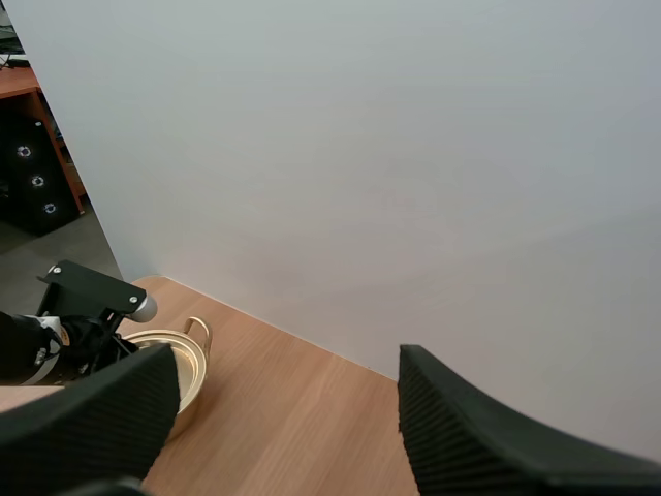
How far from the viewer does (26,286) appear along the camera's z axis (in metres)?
1.837

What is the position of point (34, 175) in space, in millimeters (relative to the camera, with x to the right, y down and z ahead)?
(-1538, -397, 2042)

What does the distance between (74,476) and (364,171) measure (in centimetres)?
39.5

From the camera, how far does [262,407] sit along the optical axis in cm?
56.3

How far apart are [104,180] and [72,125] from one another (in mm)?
99

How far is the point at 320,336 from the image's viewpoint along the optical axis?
64.1cm

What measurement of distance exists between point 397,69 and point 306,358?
442mm

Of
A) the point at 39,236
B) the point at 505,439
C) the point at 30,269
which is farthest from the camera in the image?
the point at 39,236

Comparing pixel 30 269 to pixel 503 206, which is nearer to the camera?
pixel 503 206

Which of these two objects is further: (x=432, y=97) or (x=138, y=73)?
(x=138, y=73)

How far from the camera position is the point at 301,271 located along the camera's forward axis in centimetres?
57.7

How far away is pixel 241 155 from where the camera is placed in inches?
20.13

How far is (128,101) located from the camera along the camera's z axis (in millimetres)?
559

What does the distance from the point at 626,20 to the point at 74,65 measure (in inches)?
25.88

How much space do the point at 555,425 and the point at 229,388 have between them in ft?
1.443

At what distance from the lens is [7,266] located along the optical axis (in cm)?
195.9

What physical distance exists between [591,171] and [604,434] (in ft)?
1.088

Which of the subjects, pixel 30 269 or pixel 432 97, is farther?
pixel 30 269

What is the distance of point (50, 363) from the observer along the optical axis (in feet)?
1.092

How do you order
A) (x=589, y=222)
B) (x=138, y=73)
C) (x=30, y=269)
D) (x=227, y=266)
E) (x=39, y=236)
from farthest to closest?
(x=39, y=236) > (x=30, y=269) > (x=227, y=266) > (x=138, y=73) > (x=589, y=222)

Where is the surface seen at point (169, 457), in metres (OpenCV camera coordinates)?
(-0.207, 0.261, 0.504)

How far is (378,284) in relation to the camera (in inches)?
20.42

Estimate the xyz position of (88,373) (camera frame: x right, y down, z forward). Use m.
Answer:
(-0.232, 0.115, 0.376)
